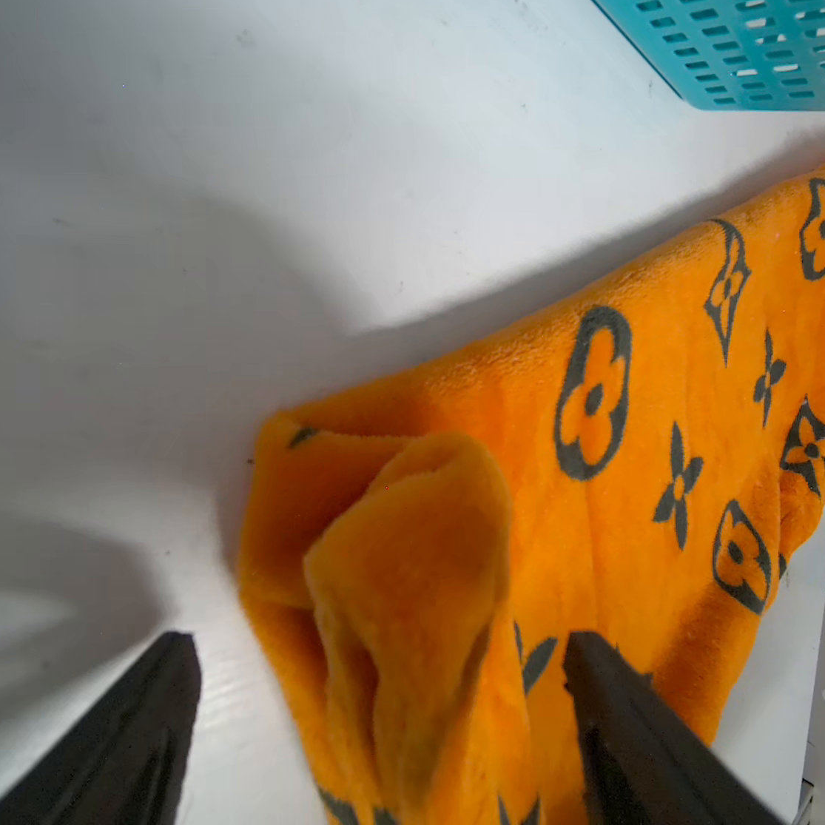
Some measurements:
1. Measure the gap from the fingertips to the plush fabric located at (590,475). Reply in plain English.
The gap between the jaw tips and the plush fabric is about 9.6 cm.
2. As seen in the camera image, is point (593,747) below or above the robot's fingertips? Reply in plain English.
In the camera image, point (593,747) is below the robot's fingertips.
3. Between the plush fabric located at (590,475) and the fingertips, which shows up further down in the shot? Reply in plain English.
The fingertips are further down in the shot.
